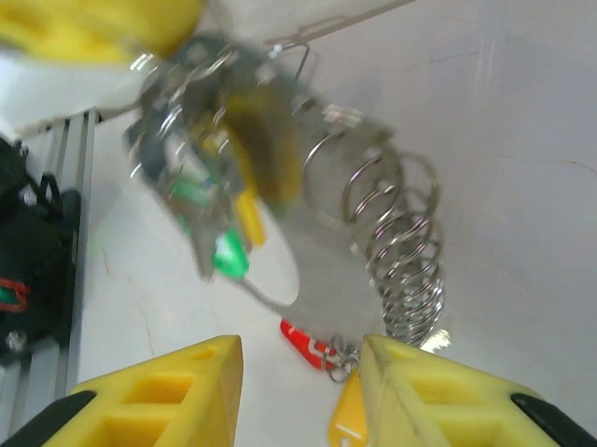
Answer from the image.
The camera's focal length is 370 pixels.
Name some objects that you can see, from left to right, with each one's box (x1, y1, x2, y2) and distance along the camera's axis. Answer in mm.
- grey metal plate: [0, 111, 98, 441], 496 mm
- red key tag: [280, 319, 340, 371], 228 mm
- yellow key tag: [328, 369, 368, 447], 188 mm

